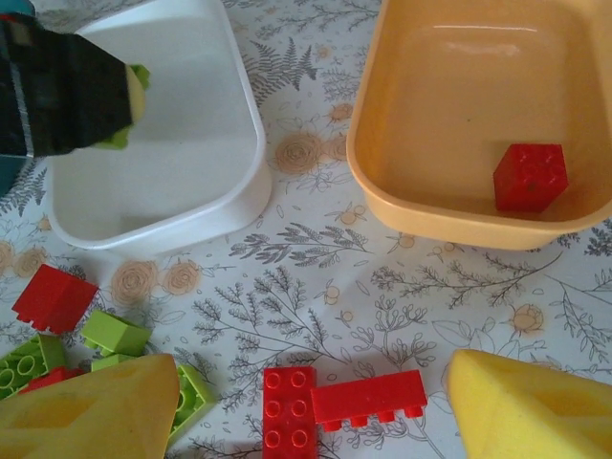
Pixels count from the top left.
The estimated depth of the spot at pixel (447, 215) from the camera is 0.210 meters.
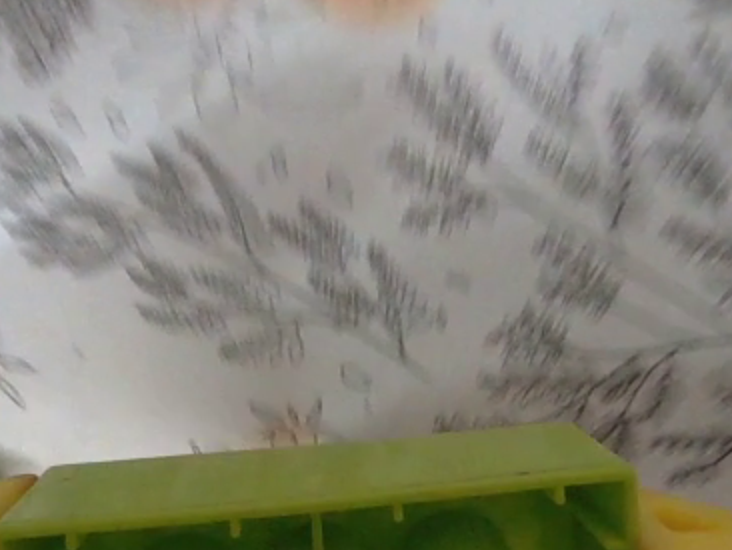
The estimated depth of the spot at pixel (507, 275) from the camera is 0.155 meters.
